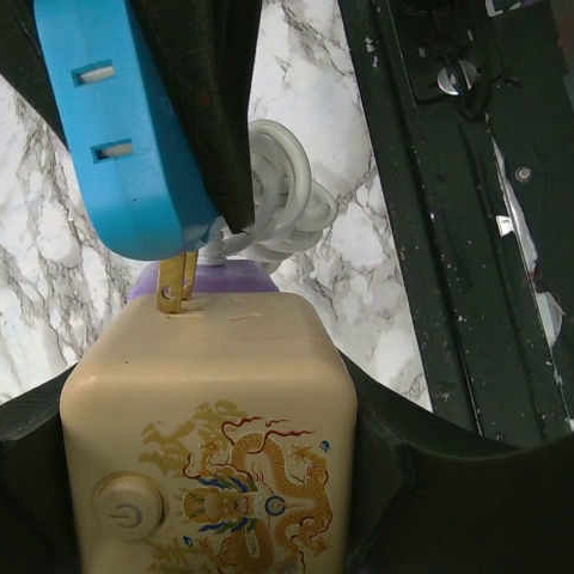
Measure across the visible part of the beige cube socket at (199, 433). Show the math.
True size ≈ 5.4 cm
Opposite edges: (65, 433), (353, 433)
Size in pixels = 353 - 65 = 288 px
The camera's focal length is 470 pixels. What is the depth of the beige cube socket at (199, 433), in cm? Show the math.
Depth = focal length * true size / size in pixels = 470 * 5.4 / 288 = 8.8 cm
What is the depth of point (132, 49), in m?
0.078
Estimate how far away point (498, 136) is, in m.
0.379
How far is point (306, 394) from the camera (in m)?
0.085
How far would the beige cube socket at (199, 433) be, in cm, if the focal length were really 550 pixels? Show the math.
Depth = focal length * true size / size in pixels = 550 * 5.4 / 288 = 10.3 cm
